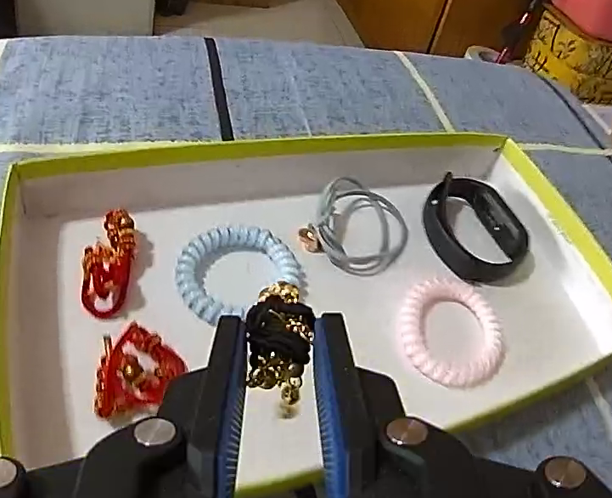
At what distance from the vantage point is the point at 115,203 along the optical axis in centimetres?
23.5

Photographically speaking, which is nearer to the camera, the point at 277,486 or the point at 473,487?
the point at 473,487

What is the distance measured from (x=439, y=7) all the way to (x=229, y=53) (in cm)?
85.5

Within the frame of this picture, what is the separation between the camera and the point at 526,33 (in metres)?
1.05

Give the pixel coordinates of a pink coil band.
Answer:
[451,331]

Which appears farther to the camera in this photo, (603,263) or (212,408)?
(603,263)

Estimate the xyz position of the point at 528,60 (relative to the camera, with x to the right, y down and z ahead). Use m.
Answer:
(0.521, -0.421, 1.073)

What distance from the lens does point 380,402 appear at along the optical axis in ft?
0.30

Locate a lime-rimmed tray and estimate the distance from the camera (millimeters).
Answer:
(261, 146), 247 millimeters

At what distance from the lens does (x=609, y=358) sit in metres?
0.21

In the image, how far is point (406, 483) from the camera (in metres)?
0.07

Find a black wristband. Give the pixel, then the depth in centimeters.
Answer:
[475, 229], 28.4 centimeters

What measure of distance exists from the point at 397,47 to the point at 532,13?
1.226 feet

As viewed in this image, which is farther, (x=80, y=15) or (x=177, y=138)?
(x=80, y=15)

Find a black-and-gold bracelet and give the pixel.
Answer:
(278, 342)

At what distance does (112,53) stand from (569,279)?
0.33 m

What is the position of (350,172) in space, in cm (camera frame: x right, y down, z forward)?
(2.4, -4.0, 27.5)

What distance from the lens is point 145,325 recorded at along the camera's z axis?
0.665 feet

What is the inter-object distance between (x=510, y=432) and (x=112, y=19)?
4.479ft

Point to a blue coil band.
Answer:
[236,269]

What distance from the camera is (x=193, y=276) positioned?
22.0 cm

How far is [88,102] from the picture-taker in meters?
0.29
